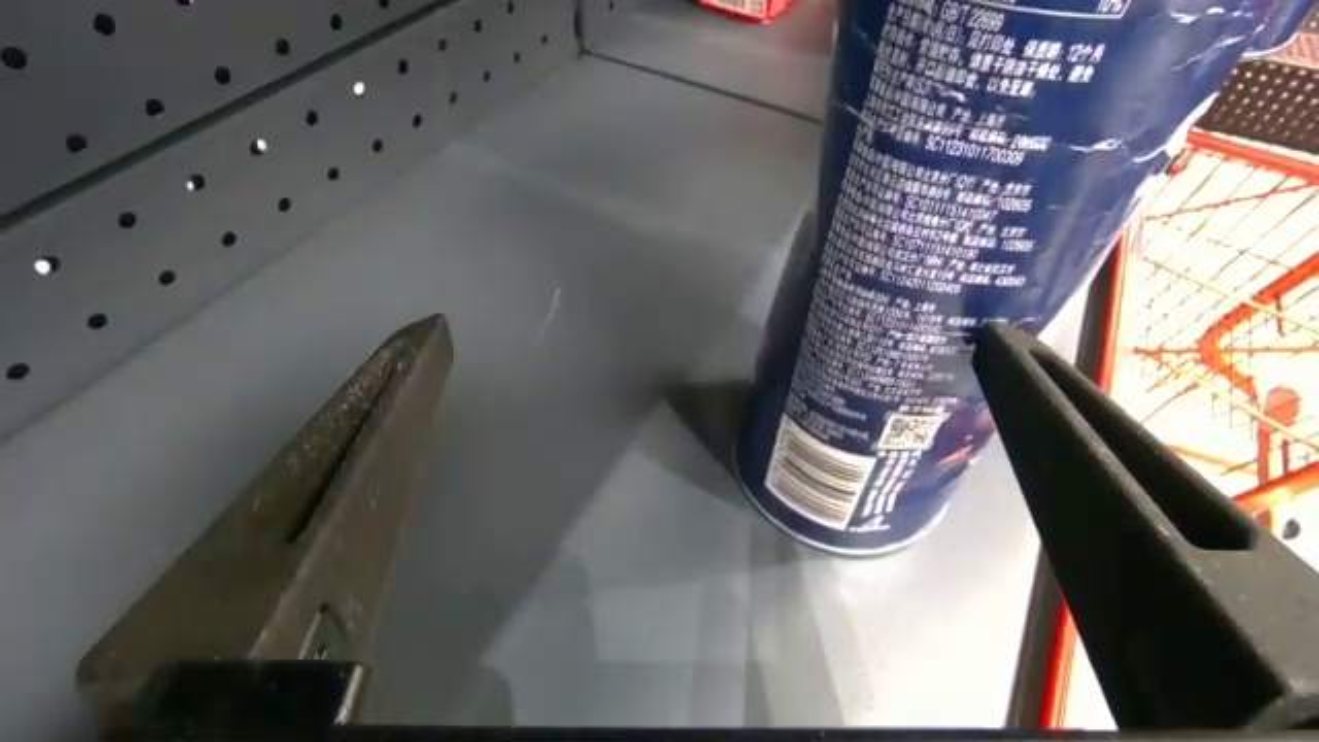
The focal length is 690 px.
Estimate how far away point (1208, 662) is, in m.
0.075
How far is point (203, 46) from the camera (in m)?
0.222
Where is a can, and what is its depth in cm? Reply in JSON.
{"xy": [1019, 104], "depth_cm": 9.5}
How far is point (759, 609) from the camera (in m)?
0.180
